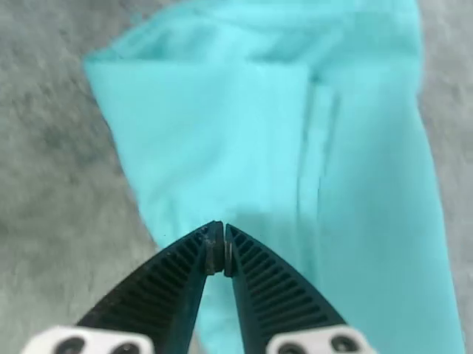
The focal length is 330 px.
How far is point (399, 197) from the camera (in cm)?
15.8
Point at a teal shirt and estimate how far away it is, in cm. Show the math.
Position in the image: (281, 147)
Endpoints: (136, 202), (432, 162)
Span in the image = sqrt((432 - 136)^2 + (202 - 162)^2) = 299 px
Physical span ≈ 13.9 cm
Depth = focal length * physical span / span in the image = 330 * 13.9 / 299 = 15.3 cm
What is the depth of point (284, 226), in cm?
15.4
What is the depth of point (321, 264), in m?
0.162
